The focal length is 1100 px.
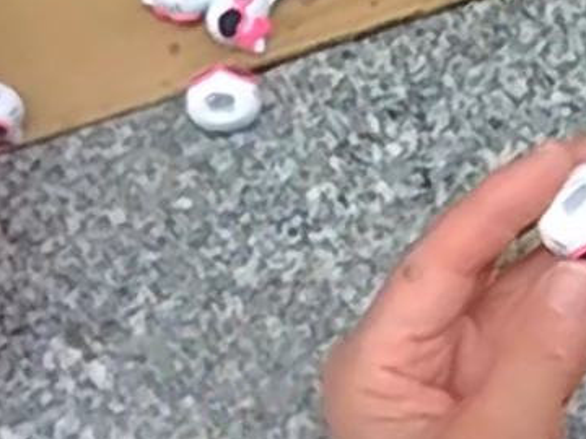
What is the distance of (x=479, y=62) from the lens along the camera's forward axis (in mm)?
395

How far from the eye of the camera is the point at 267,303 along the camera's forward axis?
1.235 feet

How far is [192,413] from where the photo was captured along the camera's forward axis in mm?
369

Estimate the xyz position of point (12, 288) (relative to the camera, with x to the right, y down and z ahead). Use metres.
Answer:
(-0.098, 0.024, 0.385)

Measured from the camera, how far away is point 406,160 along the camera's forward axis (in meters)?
0.387

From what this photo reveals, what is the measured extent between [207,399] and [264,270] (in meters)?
0.047

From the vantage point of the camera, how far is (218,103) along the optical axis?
0.380 meters

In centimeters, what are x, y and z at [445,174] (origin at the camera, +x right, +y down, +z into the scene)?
(5.4, -1.6, 38.4)

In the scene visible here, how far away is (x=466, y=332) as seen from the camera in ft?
1.017

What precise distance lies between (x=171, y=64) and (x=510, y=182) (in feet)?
0.536

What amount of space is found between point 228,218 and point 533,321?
0.140 meters

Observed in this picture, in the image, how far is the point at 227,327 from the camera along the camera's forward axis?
1.232 ft

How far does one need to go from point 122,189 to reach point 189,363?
0.221 ft

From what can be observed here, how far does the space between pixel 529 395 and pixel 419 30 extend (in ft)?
0.578

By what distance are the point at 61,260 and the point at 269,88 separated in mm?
96

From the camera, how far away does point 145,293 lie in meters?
0.381

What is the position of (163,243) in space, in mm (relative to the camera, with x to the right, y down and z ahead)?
(-45, 8, 385)

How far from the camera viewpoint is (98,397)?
0.373 m
